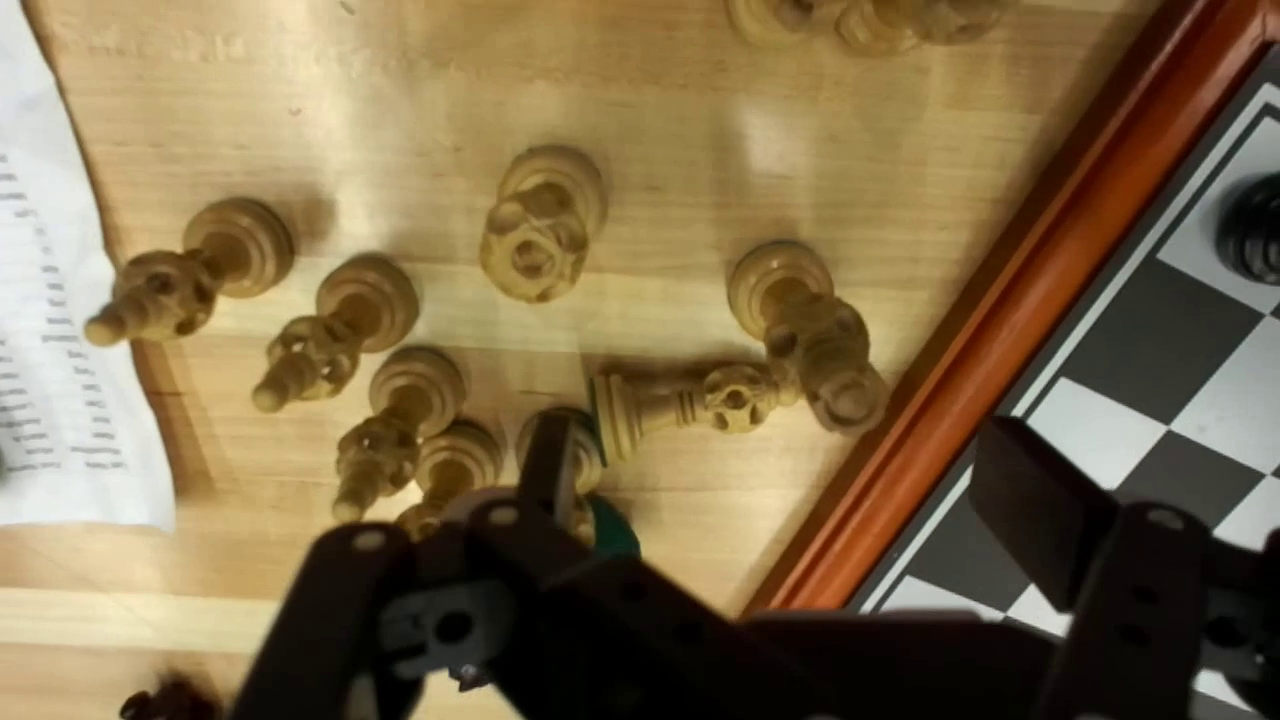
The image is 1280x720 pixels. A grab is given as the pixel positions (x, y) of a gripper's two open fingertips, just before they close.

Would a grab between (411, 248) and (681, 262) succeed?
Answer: Yes

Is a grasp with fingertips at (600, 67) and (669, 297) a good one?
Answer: No

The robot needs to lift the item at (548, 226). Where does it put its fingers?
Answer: [[463, 177], [627, 267]]

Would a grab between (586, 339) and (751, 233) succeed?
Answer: No

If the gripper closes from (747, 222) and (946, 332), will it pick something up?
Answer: No

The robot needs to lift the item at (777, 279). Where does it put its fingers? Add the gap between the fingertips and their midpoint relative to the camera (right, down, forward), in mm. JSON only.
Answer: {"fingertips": [[725, 377], [897, 281]], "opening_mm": 47, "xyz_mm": [41, -8, 180]}

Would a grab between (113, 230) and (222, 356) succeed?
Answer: Yes

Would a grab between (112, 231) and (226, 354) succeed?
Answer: Yes

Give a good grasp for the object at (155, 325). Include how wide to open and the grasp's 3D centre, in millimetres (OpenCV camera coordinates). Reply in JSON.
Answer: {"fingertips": [[105, 298], [264, 280]], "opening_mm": 41, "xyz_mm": [-113, -18, 182]}

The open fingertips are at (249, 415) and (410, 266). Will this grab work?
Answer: Yes

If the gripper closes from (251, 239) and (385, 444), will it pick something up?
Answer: No

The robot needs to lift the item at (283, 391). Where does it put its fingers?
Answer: [[256, 307], [391, 382]]

